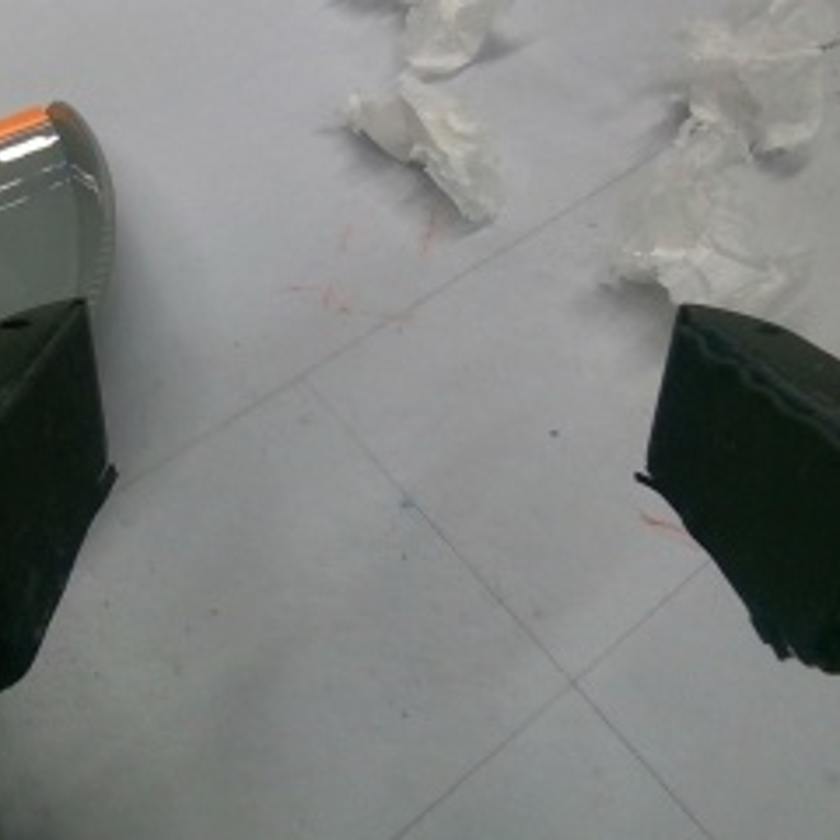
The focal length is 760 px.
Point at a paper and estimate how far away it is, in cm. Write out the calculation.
Position in the image: (418, 124)
Edges: (382, 98), (501, 190)
Size in pixels = √((501 - 382)² + (190 - 98)²) = 150 px
Real size ≈ 4.4 cm
Depth = focal length · real size / size in pixels = 760 · 4.4 / 150 = 22.3 cm
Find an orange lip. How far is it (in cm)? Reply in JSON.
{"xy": [26, 120], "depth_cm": 23.7}
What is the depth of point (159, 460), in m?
0.178
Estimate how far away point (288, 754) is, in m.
0.144
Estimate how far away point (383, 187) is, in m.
0.222
